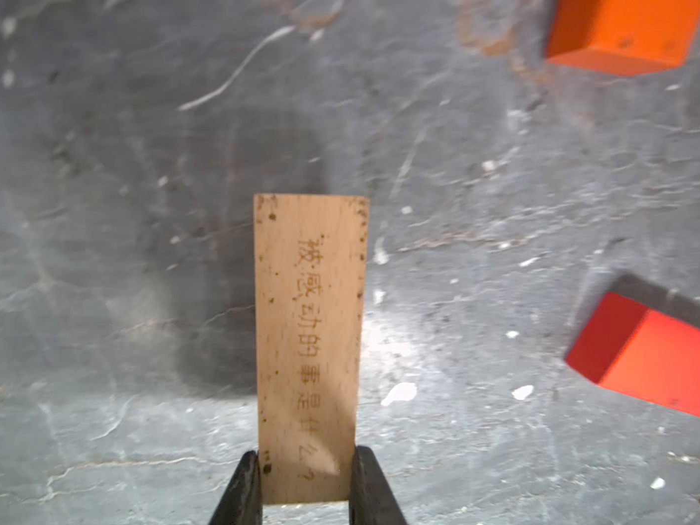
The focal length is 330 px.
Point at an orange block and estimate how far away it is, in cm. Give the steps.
Position in the image: (644, 355)
Edge pixels: (642, 398), (675, 319)
Span in pixels = sqrt((675 - 642)^2 + (398 - 319)^2) = 86 px
True span ≈ 3.0 cm
Distance from the camera = focal length * true span / span in pixels = 330 * 3.0 / 86 = 11.5 cm
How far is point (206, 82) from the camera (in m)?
0.081
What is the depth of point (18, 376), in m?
0.099
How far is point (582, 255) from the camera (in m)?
0.115
